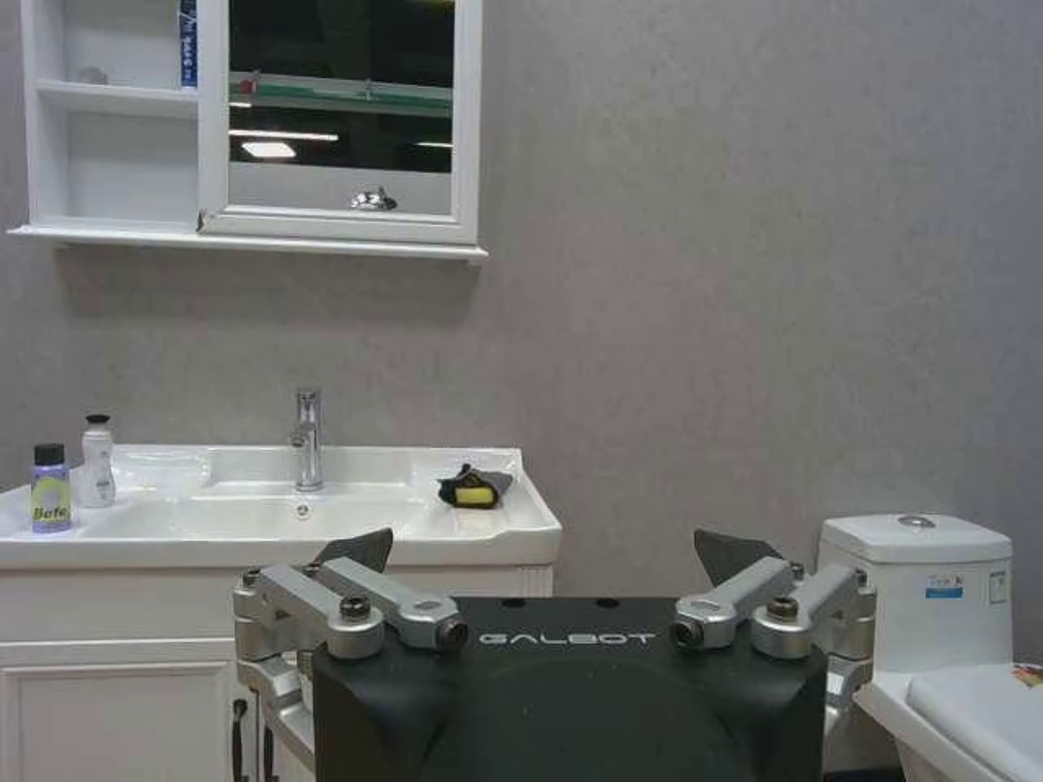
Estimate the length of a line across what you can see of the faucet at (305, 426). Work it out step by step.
True size ≈ 19.0 cm
Edges: (304, 388), (307, 491)
Size in the image = sqrt((307 - 304)^2 + (491 - 388)^2) = 103 px
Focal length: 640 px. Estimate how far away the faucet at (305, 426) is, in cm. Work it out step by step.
Distance from the camera = focal length * true size / size in the image = 640 * 19.0 / 103 = 118.1 cm
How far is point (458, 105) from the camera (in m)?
1.102
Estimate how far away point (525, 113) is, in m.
1.218
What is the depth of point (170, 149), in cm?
116.1
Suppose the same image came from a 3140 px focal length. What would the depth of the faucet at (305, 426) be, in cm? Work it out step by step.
Distance from the camera = focal length * true size / size in the image = 3140 * 19.0 / 103 = 579.2 cm
